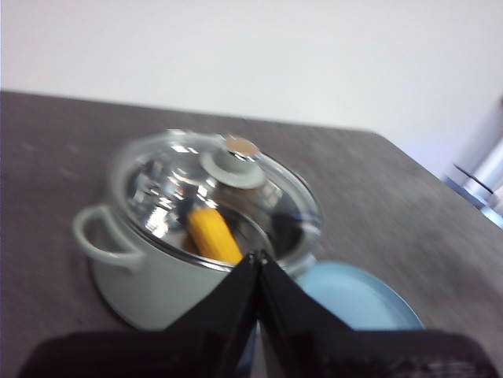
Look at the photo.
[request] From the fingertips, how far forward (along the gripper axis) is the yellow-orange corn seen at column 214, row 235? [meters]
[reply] 0.257
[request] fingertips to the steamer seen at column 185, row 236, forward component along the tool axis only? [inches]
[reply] 11.0
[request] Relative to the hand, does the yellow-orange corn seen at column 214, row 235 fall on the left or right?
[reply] left
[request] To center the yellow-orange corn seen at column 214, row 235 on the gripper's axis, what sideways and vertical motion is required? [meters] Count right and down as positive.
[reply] -0.050, 0.124
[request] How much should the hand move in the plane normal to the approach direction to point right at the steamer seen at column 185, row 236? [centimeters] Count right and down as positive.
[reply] -9.0, 13.7
